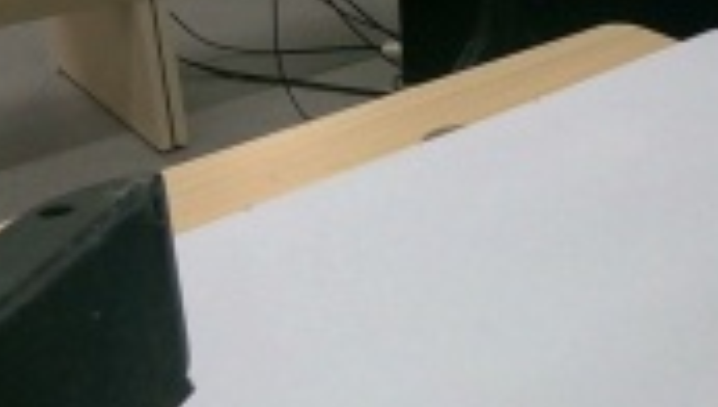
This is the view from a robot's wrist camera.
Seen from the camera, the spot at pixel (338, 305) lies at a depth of eighteen inches.
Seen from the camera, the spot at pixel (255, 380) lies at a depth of seventeen inches.
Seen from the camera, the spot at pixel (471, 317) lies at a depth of seventeen inches.
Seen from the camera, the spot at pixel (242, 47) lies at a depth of seventy-four inches.
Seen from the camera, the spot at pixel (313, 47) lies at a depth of seventy-three inches.
